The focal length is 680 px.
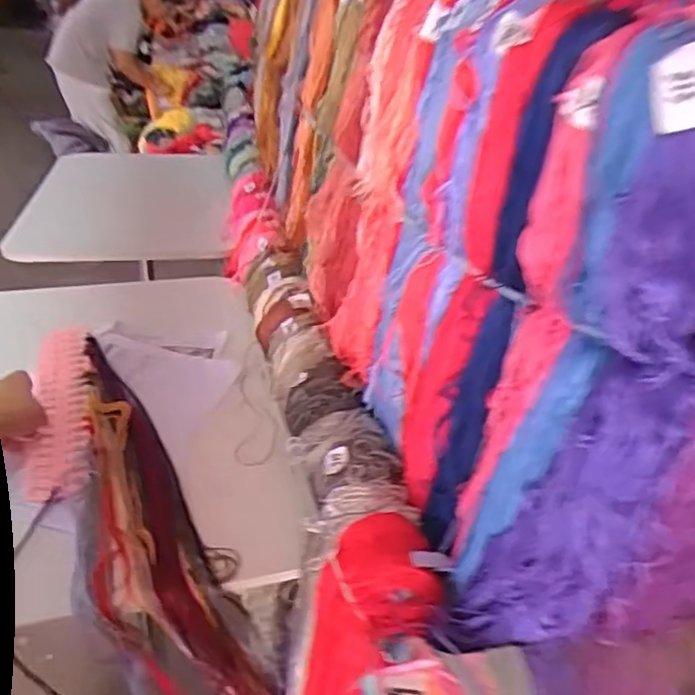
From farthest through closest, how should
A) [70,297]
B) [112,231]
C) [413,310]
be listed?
[112,231], [70,297], [413,310]

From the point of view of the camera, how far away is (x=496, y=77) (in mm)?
374

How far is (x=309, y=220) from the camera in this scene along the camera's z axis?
74.6 cm

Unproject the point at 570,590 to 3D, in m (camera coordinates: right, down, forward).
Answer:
(0.119, 0.130, 0.363)

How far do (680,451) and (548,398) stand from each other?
69mm

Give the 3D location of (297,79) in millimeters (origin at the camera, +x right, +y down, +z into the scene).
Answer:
(-66, -354, 901)

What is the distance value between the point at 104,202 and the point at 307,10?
0.609 metres

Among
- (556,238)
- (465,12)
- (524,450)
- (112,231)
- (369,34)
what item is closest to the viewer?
(556,238)

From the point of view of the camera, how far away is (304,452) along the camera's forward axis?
58.2 cm

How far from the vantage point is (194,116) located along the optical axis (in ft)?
8.956

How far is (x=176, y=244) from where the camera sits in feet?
3.832

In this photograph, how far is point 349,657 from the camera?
433 mm

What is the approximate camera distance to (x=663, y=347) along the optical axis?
30.4cm

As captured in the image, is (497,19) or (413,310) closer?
(497,19)

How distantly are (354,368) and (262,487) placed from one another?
0.160 metres

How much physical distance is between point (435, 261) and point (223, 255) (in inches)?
26.74

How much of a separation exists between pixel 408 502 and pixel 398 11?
36.3 cm

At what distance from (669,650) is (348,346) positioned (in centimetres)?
35.9

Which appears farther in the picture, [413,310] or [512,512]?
[413,310]

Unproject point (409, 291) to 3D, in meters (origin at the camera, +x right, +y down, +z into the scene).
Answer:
(0.046, -0.042, 0.504)

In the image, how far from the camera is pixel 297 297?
0.807 meters

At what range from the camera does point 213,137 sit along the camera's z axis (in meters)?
2.566
